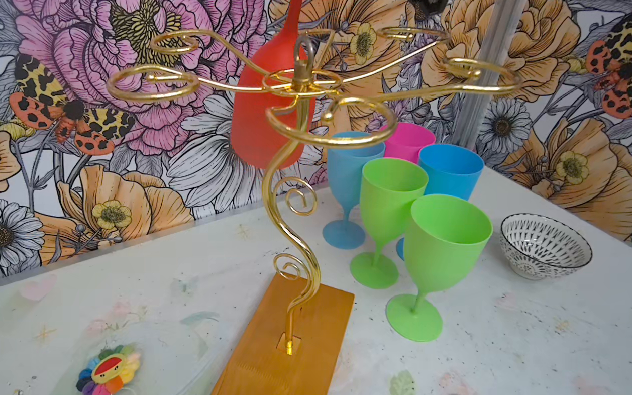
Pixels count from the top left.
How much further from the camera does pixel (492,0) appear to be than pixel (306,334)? 36.3 cm
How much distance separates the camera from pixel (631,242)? 70.7 cm
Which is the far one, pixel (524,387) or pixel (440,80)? pixel (440,80)
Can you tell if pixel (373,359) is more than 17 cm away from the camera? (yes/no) yes
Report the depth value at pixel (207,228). 60.5 cm
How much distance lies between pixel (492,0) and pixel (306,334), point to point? 75.2 cm
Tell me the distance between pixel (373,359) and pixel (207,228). 35.3 cm
